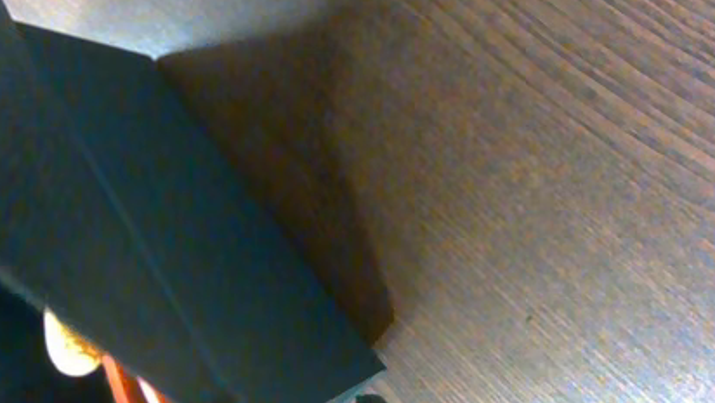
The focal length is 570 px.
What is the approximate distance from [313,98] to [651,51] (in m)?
0.13

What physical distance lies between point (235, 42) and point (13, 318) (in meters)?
0.20

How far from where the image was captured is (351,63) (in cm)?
24.3

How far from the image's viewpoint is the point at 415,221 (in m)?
0.24

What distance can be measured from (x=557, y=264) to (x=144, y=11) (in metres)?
0.24

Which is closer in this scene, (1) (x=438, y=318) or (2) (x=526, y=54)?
(2) (x=526, y=54)

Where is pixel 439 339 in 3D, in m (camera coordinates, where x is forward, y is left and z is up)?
(0.235, -0.033, -0.057)

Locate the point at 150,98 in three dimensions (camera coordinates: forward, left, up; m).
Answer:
(0.259, 0.098, 0.049)

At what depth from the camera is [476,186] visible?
22.4cm

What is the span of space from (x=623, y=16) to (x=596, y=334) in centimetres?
10.9

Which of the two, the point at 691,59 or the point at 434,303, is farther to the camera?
the point at 434,303

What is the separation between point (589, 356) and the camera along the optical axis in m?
0.21

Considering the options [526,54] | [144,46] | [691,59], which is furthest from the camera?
[144,46]

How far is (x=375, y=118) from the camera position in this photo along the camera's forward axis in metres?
0.24

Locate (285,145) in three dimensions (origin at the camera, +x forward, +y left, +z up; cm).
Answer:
(26.2, 3.4, 2.6)

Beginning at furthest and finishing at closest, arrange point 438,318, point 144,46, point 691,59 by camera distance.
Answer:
point 144,46 → point 438,318 → point 691,59

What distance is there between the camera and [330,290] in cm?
25.7

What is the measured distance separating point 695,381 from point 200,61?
0.809ft

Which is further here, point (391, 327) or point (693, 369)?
point (391, 327)

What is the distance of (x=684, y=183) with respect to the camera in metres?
0.19

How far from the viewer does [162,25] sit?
291mm

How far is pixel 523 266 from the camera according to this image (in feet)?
0.72

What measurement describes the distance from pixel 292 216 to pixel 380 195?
1.83 inches
